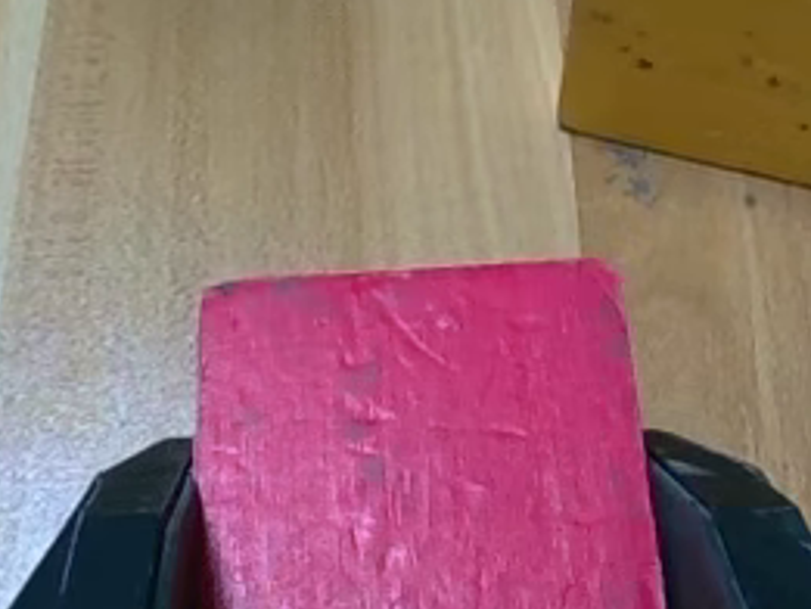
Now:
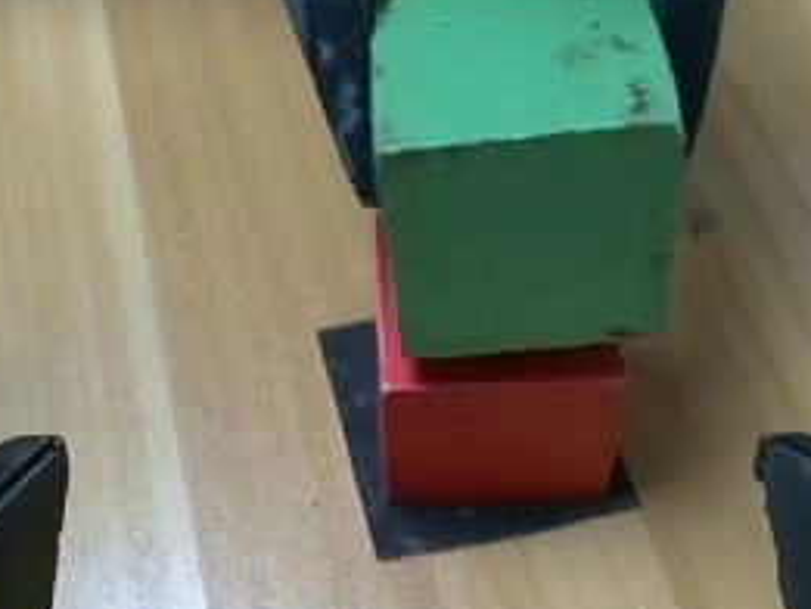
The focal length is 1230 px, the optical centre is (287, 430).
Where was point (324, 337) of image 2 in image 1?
hidden
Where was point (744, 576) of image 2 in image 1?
out of view
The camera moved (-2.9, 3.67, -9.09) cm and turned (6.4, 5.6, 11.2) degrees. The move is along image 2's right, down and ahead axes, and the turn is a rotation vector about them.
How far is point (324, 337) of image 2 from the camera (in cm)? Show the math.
Same point in image 1: hidden, so can't triangulate
Estimated depth: about 24.7 cm
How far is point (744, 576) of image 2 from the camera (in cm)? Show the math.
Same point in image 1: out of view, so can't triangulate
Estimated depth: about 21.1 cm
